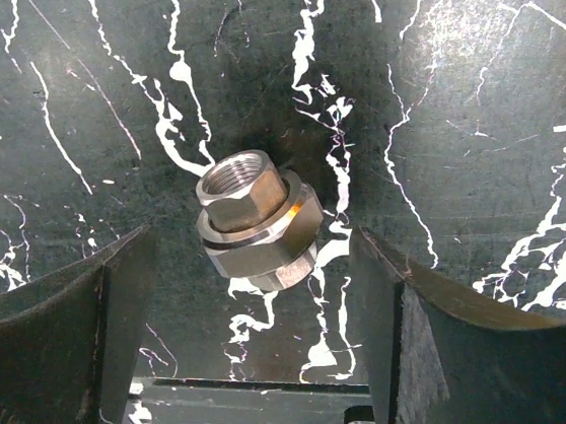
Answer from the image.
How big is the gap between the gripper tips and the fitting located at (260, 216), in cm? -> About 1.9 centimetres.
